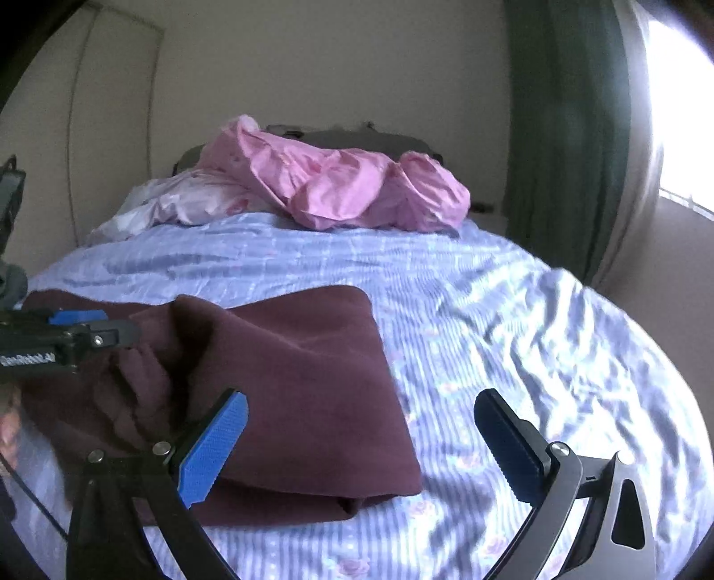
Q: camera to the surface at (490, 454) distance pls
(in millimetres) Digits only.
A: 195
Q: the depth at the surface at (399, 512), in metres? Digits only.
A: 0.157
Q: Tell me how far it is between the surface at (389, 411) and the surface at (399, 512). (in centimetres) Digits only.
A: 8.2
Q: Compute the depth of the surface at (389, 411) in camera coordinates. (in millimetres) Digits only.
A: 174
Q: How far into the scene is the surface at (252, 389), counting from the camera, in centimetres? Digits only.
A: 15.0
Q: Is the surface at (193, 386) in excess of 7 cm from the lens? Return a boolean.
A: True
